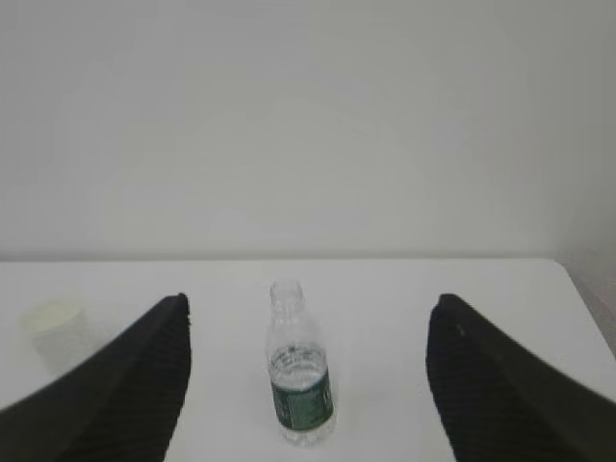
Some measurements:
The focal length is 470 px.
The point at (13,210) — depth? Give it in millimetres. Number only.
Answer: 782
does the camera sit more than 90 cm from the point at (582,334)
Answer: no
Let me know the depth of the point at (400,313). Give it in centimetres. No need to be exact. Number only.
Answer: 62
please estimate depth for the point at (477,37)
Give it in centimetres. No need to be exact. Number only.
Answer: 59
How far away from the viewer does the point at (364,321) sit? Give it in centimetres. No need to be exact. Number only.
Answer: 61
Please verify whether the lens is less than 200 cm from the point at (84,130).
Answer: yes
